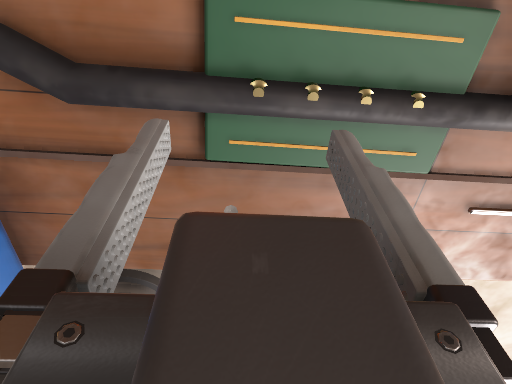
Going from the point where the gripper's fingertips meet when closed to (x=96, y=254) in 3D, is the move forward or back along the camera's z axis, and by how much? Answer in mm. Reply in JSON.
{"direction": "back", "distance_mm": 82}

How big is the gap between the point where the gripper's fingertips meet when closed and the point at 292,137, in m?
0.107

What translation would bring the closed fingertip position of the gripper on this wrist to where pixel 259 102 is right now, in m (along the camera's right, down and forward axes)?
(0.005, -0.038, 0.070)

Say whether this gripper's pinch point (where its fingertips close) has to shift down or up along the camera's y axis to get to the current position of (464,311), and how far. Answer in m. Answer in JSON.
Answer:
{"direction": "down", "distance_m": 0.055}

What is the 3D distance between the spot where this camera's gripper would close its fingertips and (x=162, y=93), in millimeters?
101

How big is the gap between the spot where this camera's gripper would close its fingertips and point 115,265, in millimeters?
94

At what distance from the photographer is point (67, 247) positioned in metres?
0.085

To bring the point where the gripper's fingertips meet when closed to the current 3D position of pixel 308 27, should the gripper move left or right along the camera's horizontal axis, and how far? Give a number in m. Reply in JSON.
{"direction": "right", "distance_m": 0.038}

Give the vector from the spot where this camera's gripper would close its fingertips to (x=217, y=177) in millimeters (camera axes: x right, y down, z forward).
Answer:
(-32, 14, 130)

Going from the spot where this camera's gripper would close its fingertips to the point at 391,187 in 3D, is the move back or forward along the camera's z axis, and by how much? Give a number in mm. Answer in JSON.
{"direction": "back", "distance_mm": 45}

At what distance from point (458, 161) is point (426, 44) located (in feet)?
0.388

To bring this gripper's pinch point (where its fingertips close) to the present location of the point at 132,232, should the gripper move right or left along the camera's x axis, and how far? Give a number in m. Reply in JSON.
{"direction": "left", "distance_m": 0.039}

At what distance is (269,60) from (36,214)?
265 mm

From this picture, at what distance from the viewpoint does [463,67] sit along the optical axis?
0.783 ft

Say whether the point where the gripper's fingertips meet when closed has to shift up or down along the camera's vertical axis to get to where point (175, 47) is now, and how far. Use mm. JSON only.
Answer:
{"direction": "up", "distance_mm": 77}

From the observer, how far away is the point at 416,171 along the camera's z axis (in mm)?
289

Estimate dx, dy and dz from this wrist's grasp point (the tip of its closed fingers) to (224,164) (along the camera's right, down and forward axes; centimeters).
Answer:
(-2.5, 0.3, 11.8)

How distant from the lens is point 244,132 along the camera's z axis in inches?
10.38

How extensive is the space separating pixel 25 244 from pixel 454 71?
42.3 cm

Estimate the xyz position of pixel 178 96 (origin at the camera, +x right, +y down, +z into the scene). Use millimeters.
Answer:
(-56, -68, 233)
